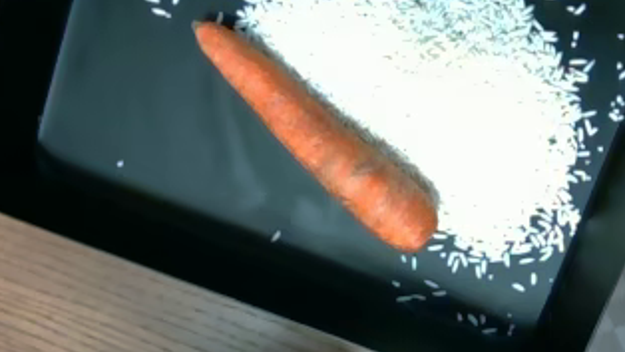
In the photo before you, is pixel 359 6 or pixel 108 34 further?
pixel 108 34

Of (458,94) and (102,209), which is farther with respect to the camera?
(102,209)

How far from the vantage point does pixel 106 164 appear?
31.0 centimetres

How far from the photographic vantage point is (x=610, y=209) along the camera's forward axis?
0.27 metres

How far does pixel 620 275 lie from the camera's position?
0.26 metres

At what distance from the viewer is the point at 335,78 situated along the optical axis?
11.22 inches

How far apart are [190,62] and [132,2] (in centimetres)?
3.7

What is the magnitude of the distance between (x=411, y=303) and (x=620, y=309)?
92 mm

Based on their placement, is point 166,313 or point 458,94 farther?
point 166,313

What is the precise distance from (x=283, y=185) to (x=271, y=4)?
81mm

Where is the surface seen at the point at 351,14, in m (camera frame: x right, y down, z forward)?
(0.017, -0.070, 0.280)

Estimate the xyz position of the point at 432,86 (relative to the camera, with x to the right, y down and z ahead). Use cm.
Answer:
(5.3, -3.9, 27.8)

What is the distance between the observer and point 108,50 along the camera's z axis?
30.1 centimetres

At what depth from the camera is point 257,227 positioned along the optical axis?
0.30 meters

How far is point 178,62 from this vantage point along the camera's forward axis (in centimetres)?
29.7

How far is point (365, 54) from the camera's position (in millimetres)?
281

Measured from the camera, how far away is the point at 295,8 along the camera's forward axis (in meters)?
0.28

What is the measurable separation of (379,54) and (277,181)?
0.07 metres

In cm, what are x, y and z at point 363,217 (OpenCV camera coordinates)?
(2.2, 1.8, 27.4)

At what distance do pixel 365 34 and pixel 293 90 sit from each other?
4.0cm

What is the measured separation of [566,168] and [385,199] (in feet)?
0.27
